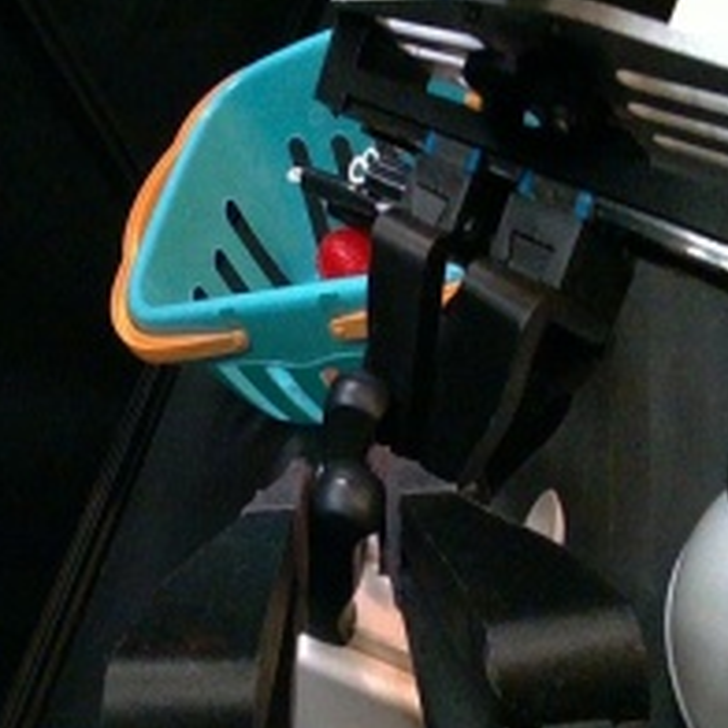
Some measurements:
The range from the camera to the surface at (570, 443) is 30 centimeters.
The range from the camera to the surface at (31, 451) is 36 centimeters.
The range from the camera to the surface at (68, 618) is 36 centimeters.
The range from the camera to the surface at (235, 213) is 39 centimeters.
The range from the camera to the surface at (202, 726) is 7 centimeters.
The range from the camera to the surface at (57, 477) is 38 centimeters.
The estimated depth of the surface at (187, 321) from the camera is 28 centimeters.
